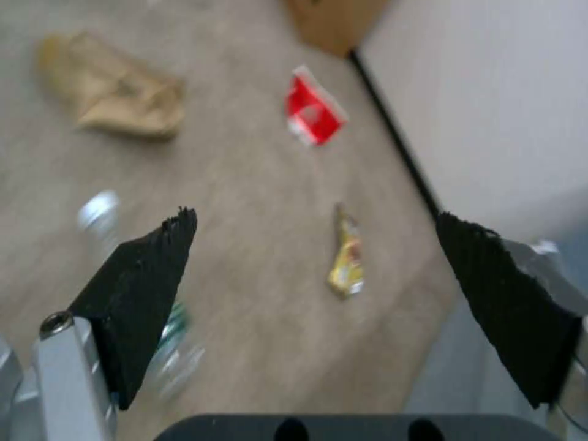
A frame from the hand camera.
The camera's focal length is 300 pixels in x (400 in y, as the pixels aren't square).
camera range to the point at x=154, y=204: 419mm
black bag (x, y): black bag not visible
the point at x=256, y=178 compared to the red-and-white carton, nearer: the point at x=256, y=178
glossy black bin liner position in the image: not in the image
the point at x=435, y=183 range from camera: 1160mm
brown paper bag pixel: x=113, y=92
